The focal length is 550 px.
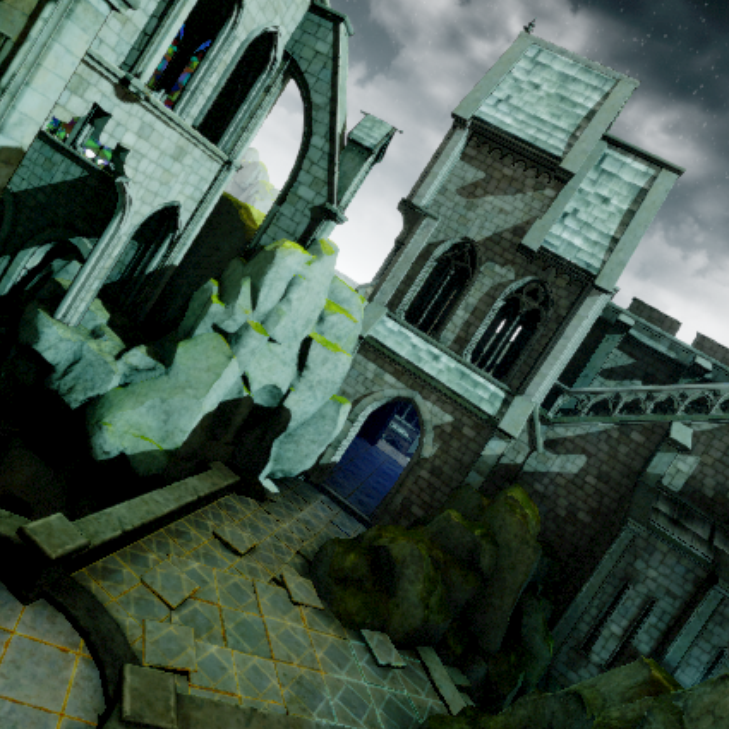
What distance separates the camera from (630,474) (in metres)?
21.9

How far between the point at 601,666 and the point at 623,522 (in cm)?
513

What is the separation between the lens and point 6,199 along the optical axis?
68.5ft

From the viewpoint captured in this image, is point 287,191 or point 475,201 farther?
point 475,201

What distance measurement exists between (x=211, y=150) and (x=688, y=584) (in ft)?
72.7

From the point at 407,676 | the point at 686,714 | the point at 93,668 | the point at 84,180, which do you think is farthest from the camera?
the point at 84,180

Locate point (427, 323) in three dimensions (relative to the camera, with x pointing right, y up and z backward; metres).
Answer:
(3.74, 2.63, -33.16)

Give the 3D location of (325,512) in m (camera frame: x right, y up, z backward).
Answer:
(-1.54, -5.38, -21.35)

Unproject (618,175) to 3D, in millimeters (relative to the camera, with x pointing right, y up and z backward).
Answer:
(10615, 8010, -22792)

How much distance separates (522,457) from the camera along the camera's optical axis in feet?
72.2

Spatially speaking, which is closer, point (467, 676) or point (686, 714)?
point (686, 714)

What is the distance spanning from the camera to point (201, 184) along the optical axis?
60.8 feet

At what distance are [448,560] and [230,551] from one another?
22.4ft

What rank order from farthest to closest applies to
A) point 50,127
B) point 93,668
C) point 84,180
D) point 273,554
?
point 50,127
point 84,180
point 273,554
point 93,668

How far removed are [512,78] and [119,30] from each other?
1673cm

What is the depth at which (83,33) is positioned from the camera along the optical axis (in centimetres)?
701

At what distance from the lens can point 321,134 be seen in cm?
1796

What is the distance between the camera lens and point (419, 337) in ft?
74.4

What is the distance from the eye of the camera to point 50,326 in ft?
54.3

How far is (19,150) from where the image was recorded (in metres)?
7.32

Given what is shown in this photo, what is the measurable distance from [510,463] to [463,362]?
421 centimetres

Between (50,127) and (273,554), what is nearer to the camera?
(273,554)

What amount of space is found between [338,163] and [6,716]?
52.4ft
